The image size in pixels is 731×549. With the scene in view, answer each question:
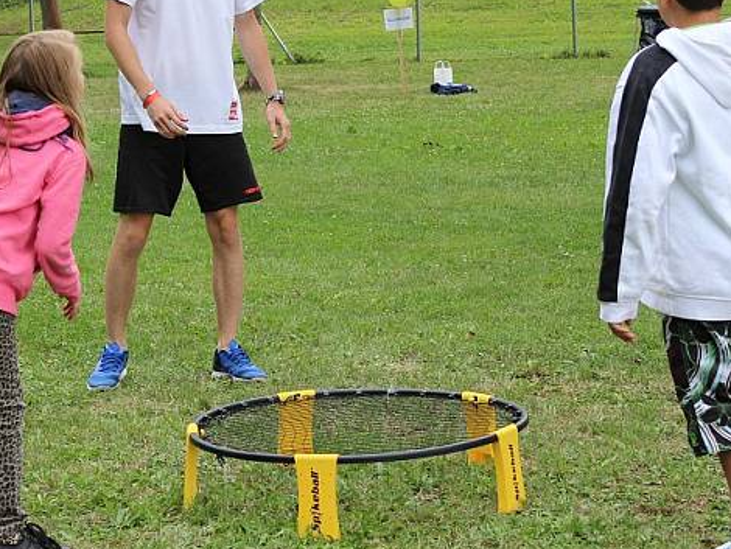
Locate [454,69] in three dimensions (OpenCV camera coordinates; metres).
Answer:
(1.20, -2.75, 21.60)

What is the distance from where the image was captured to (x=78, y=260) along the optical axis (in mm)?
9230

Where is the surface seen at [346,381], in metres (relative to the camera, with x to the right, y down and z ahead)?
(-0.08, 0.42, 6.40)

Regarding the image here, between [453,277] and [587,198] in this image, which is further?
[587,198]

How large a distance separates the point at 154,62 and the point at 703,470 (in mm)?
2704

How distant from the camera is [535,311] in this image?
7.61 metres

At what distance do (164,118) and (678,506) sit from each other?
2.47 meters

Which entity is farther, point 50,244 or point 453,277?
point 453,277

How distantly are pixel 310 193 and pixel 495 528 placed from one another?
23.8 ft

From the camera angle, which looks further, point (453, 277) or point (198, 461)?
point (453, 277)

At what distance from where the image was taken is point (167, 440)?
5.61m

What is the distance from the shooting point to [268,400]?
5385 millimetres

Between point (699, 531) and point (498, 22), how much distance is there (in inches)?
1073

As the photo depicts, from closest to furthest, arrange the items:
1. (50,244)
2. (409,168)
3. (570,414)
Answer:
(50,244)
(570,414)
(409,168)

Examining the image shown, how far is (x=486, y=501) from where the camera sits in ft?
15.8

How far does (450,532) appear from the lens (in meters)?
4.56

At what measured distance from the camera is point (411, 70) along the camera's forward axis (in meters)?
21.9

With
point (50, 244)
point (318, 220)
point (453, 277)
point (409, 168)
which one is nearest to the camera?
point (50, 244)

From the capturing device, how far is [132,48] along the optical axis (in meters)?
6.27

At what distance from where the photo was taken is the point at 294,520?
4.70 m

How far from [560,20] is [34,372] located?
990 inches

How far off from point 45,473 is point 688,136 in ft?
8.22

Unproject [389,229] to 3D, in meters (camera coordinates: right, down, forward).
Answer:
(0.15, -0.28, 10.08)
